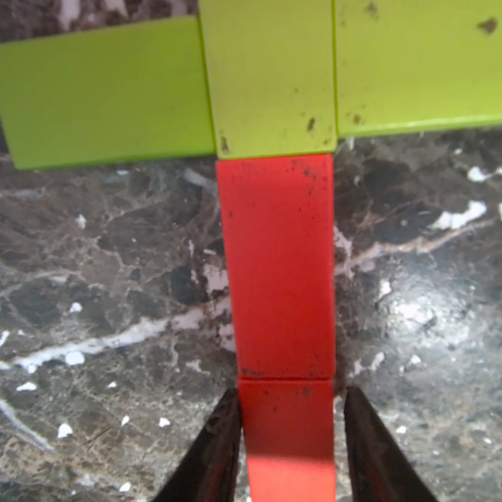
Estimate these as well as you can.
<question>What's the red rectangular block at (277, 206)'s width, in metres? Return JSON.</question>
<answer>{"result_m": 0.03}</answer>
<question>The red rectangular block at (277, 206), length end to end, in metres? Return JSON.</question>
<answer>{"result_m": 0.06}</answer>
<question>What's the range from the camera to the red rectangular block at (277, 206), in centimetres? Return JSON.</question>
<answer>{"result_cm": 7}</answer>
